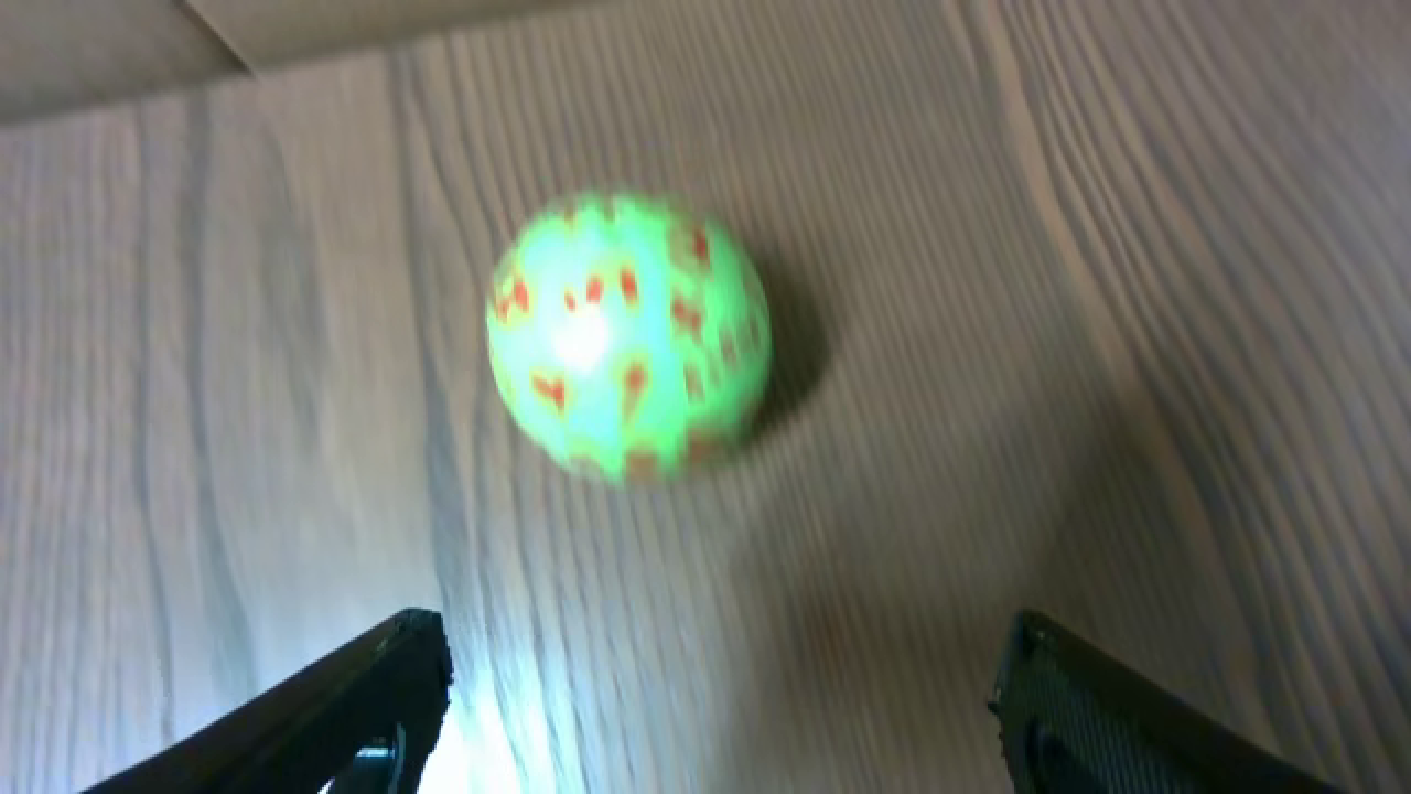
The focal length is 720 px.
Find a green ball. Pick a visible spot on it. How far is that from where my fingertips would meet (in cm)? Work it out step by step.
Where the fingertips would meet: pixel (703, 652), depth ≈ 9.5 cm
Green ball: pixel (625, 307), depth ≈ 14.2 cm
Forward = object depth − fingertip depth = 14.2 − 9.5 = 4.7 cm
Right of the fingertips ≈ -1.6 cm
Down from the fingertips ≈ -5.2 cm
Distance = √(forward² + right² + down²) = √(4.7² + (-1.6)² + (-5.2)²) = 7.2 cm
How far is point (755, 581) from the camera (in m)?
0.190
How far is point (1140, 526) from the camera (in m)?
0.191
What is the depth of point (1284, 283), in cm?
21.1
